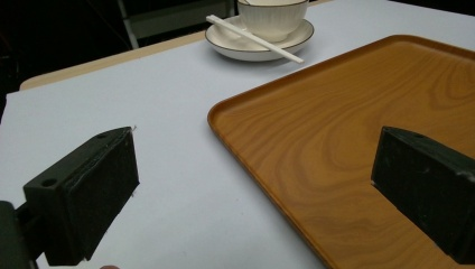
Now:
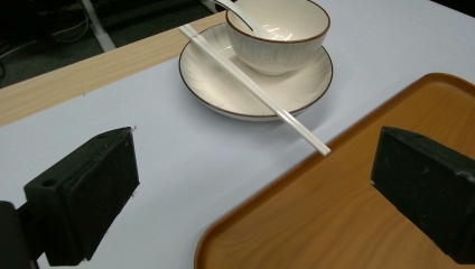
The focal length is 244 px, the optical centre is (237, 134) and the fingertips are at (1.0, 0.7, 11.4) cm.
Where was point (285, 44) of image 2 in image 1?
[274, 8]
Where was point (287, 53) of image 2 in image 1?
[277, 15]
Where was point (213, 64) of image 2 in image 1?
[229, 39]
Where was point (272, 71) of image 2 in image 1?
[273, 35]
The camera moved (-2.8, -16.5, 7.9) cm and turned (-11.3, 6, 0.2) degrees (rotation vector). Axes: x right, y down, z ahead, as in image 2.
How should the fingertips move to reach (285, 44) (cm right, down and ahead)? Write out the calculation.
Same point in image 1: (274, 8)
Lens distortion: small
Corrected for the turn = (274, 8) rotated by (11.3, -6, -0.2) degrees = (251, -59)
Parallax in y = -59 − 44 = -103 px
Pixels from centre = -59 − 134 = -193 px
Depth = (focal length × move down − pixels from centre × move ahead) ÷ parallax = (244 × (-16.5) − (-193) × 7.9) ÷ (-103) = (-4026 − (-1524.7)) ÷ (-103) = -2501.3 ÷ (-103) = 24.3 cm
Right of the camera = (x − centre x) × depth ÷ focal length = (285 − 237) × 24.3 ÷ 244 = 4.8 cm
Down from the camera = (y − centre y) × depth ÷ focal length = (44 − 134) × 24.3 ÷ 244 = -9.0 cm
From the fingertips = (right, down, depth) − fingertips = (4.8, -9.0, 24.3) − (1.0, 0.7, 11.4) = (3.8, -9.7, 12.9) cm
Between the fingers? no
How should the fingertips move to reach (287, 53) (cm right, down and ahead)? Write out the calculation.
Same point in image 1: (277, 15)
Lens distortion: small
Corrected for the turn = (277, 15) rotated by (11.3, -6, -0.2) degrees = (254, -50)
Parallax in y = -50 − 53 = -103 px
Pixels from centre = -50 − 134 = -184 px
Depth = (focal length × move down − pixels from centre × move ahead) ÷ parallax = (244 × (-16.5) − (-184) × 7.9) ÷ (-103) = (-4026 − (-1453.6)) ÷ (-103) = -2572.4 ÷ (-103) = 25.0 cm
Right of the camera = (x − centre x) × depth ÷ focal length = (287 − 237) × 25.0 ÷ 244 = 5.1 cm
Down from the camera = (y − centre y) × depth ÷ focal length = (53 − 134) × 25.0 ÷ 244 = -8.3 cm
From the fingertips = (right, down, depth) − fingertips = (5.1, -8.3, 25.0) − (1.0, 0.7, 11.4) = (4.1, -9.0, 13.6) cm
Between the fingers? no
